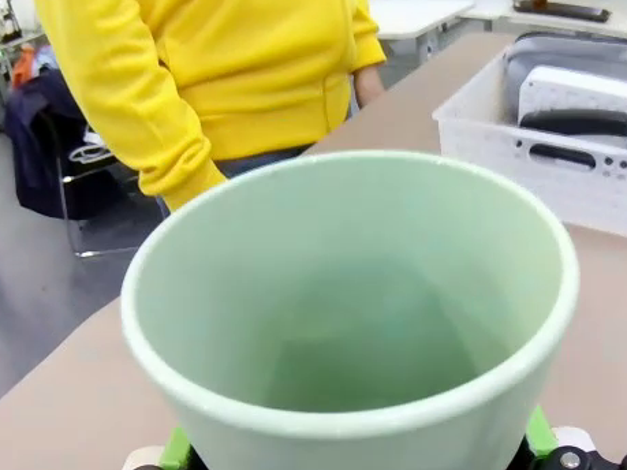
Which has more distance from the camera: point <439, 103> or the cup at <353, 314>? point <439, 103>
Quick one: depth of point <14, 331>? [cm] roughly 164.7cm
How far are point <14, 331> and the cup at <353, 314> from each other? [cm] roughly 194.2cm
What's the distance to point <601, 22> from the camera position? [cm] roughly 155.2cm
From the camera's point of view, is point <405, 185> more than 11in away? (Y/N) N
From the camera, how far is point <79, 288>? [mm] roughly 1822mm
